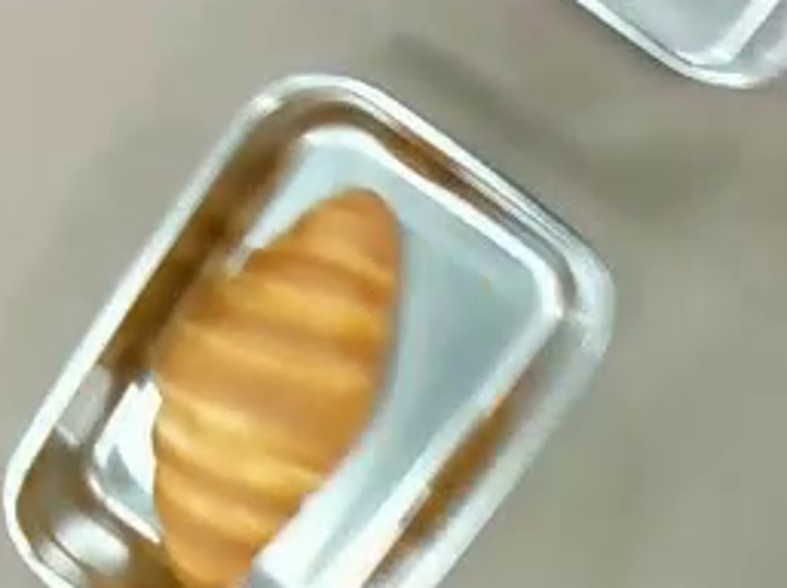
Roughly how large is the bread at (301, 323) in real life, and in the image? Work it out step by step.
Actual size ~ 13.1 cm
Opposite edges: (163, 531), (383, 200)
Size in pixels = sqrt((383 - 163)**2 + (531 - 200)**2) = 397 px
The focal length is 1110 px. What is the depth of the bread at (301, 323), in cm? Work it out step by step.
Depth = focal length * actual size / size in pixels = 1110 * 13.1 / 397 = 36.6 cm
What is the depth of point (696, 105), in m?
0.365
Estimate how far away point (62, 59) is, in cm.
35.5
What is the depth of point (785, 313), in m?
0.380
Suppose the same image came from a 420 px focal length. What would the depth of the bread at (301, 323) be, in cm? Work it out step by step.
Depth = focal length * actual size / size in pixels = 420 * 13.1 / 397 = 13.9 cm
